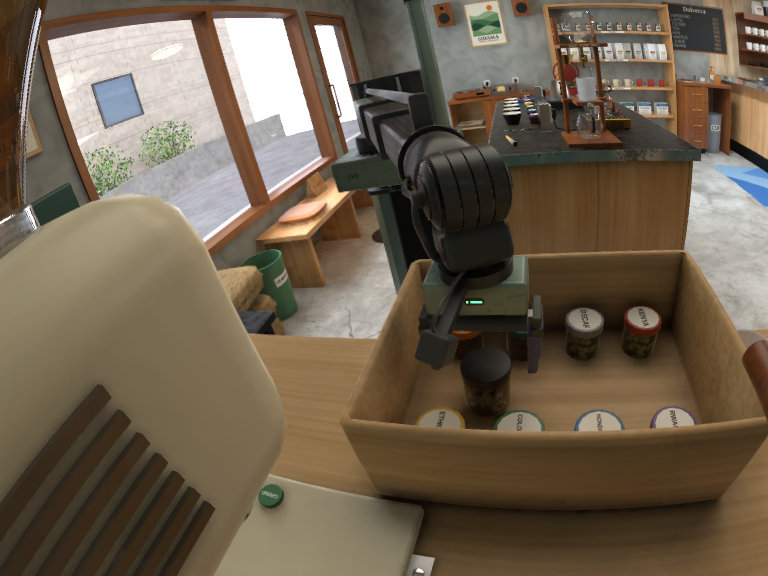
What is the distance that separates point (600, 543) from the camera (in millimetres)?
265

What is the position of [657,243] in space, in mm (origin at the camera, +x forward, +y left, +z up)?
(1348, -1152, 187)

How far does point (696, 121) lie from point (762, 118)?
2.901 ft

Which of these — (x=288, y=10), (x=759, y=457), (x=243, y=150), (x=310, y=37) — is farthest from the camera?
(x=310, y=37)

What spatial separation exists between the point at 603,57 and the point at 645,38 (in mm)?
700

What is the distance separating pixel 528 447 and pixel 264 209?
2.709 metres

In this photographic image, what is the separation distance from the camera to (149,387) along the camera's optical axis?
101 mm

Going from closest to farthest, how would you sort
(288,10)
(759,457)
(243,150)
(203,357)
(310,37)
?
(203,357), (759,457), (243,150), (288,10), (310,37)

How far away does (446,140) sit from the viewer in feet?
1.117

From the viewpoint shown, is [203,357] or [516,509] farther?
[516,509]

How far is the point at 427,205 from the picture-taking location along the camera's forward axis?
30.0cm

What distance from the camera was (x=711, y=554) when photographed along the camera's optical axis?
205 millimetres

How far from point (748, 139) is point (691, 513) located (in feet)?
17.495

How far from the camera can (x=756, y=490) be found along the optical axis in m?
0.228

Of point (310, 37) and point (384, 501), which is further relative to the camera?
point (310, 37)

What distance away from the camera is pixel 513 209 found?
1489mm

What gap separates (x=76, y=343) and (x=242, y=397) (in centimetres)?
7.2

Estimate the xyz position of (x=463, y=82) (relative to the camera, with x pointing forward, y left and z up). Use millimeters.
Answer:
(4453, -1024, 2647)

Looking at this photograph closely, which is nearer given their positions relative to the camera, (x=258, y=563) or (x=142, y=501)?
(x=142, y=501)

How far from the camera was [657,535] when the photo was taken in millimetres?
247

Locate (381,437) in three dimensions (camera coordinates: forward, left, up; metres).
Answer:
(0.305, 0.002, -0.124)

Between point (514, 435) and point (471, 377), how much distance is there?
0.139 m

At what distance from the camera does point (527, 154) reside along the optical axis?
1316 mm
